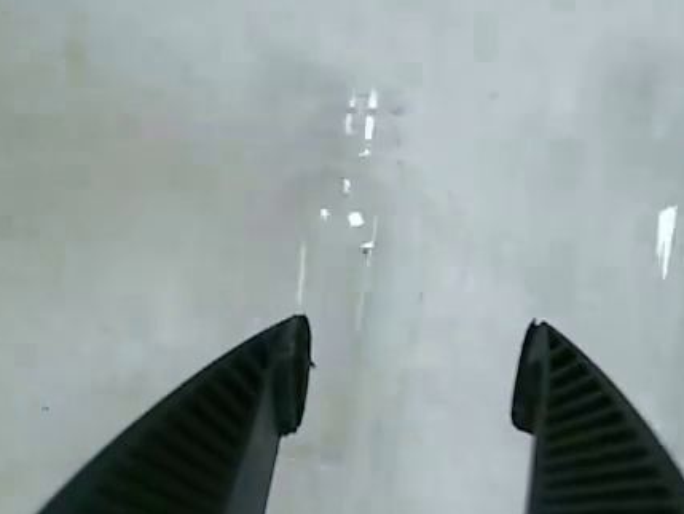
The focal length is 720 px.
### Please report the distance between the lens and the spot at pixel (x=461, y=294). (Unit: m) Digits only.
0.193

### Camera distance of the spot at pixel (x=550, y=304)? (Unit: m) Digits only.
0.192

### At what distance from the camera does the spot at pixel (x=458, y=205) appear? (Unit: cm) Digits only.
18.6

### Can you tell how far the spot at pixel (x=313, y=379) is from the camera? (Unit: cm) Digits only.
20.1

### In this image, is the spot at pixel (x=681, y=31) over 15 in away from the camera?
no

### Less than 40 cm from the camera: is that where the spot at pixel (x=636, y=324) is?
yes

